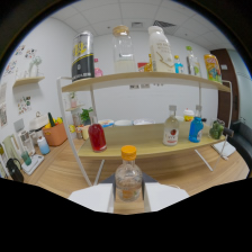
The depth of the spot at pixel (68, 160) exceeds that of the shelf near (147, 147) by 210 mm.
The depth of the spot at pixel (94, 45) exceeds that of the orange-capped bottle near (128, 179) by 1436 mm.
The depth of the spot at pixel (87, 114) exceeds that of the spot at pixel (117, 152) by 1126 mm.
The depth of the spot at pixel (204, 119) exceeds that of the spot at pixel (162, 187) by 547 mm.
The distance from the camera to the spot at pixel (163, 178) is 306 mm.
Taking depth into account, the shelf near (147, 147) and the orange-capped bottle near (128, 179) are 146 mm apart.
